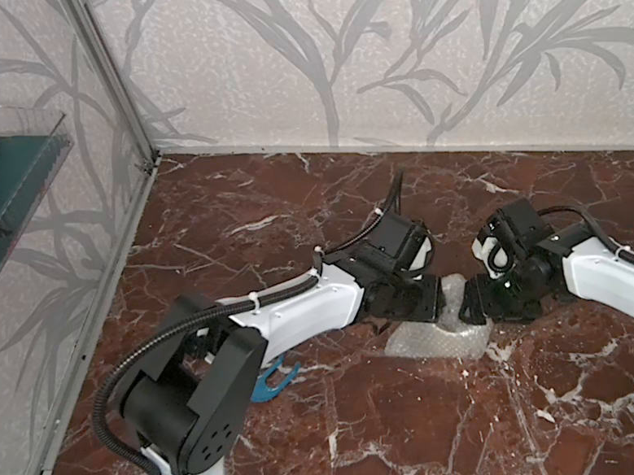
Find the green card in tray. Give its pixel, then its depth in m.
(24, 168), 0.700 m
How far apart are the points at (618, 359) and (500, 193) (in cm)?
37.3
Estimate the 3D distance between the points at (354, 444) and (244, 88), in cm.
68.3
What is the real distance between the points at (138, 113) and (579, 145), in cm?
89.8
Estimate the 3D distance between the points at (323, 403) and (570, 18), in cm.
76.5
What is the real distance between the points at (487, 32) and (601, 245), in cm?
54.7
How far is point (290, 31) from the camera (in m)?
1.059
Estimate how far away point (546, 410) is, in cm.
89.3
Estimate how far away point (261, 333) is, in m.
0.518
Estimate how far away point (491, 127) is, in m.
1.237
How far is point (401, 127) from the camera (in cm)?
122.8
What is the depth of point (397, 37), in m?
1.074
